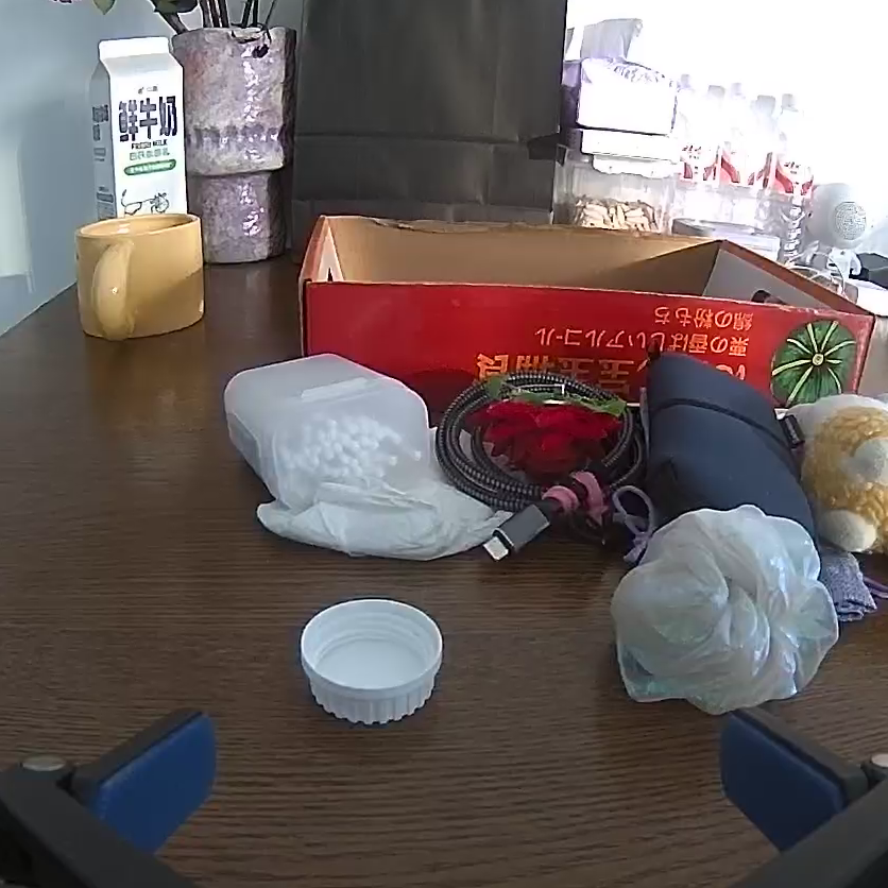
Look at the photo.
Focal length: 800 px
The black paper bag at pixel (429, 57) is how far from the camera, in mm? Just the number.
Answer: 669
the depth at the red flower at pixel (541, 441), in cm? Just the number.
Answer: 32.1
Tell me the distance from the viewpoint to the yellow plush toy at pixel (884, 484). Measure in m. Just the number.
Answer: 0.286
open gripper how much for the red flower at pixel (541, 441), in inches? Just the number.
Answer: 1.2
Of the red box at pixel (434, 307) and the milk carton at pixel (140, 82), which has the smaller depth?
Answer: red box
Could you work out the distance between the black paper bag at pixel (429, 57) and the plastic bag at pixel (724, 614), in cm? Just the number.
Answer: 66.4
